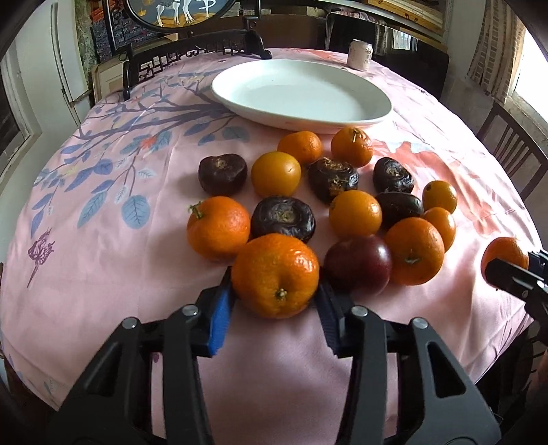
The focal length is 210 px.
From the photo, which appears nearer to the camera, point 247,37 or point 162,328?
point 162,328

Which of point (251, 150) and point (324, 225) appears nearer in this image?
point (324, 225)

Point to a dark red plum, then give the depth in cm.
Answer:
(358, 264), 9.8 cm

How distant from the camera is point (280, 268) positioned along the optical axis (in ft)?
0.30

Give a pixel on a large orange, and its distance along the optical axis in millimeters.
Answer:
(276, 274), 92 millimeters

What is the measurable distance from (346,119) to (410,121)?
138 millimetres

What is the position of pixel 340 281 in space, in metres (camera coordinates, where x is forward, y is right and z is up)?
(0.101, 0.034, -0.033)

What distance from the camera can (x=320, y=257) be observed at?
134mm

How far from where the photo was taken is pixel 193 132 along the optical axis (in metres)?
0.22

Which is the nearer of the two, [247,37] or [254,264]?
[254,264]

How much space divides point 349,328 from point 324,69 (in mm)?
403

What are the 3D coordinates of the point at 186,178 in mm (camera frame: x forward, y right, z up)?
(173, -78, 35)

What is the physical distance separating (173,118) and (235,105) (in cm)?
11.6

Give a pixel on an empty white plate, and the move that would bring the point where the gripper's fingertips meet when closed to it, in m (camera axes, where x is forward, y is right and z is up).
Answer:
[301, 92], offset (0.148, 0.043, 0.224)

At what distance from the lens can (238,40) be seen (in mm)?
424

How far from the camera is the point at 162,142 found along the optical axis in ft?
0.68

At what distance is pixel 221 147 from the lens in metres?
0.20

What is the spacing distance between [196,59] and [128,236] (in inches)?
22.23

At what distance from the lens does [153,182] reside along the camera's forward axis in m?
0.17

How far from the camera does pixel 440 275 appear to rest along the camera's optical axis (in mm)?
122
